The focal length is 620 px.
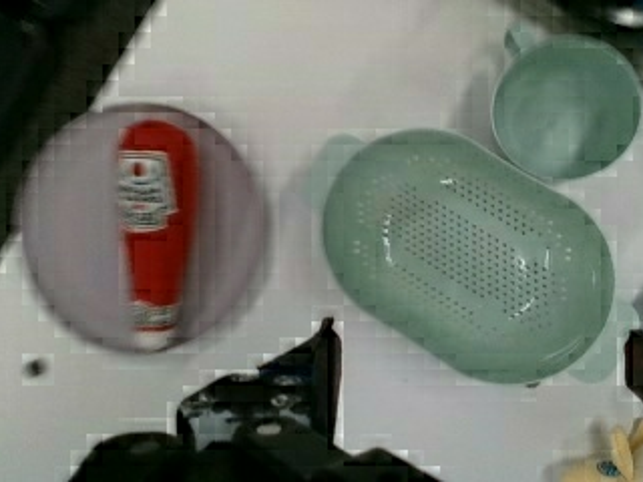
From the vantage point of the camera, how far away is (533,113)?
1.891 feet

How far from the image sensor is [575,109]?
22.36 inches

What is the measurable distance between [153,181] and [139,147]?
0.101ft

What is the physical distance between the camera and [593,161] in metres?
0.556

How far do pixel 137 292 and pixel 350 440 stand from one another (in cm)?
24.3

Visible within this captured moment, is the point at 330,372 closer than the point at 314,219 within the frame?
Yes

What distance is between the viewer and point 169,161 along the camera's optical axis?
20.97 inches

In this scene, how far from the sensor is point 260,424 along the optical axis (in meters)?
0.106

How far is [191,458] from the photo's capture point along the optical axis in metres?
0.099

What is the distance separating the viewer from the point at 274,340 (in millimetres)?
601

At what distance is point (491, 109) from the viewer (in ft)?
1.829

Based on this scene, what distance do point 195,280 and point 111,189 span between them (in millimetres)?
113

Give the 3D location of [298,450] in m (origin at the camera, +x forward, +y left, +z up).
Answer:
(0.097, 0.004, -0.032)

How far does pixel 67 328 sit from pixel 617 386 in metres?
0.533

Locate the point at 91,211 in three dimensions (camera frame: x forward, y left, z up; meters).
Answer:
(0.584, 0.210, 0.027)

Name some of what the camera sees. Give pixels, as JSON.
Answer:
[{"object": "strainer", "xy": [469, 250]}]
